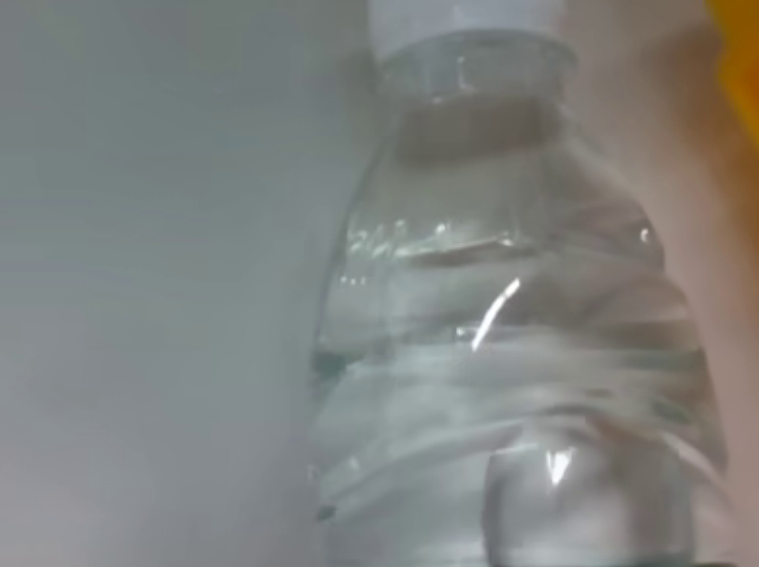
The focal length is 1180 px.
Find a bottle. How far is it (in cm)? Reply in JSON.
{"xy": [519, 458], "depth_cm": 16.3}
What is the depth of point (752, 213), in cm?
22.1
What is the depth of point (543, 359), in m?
0.17
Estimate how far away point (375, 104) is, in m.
0.22
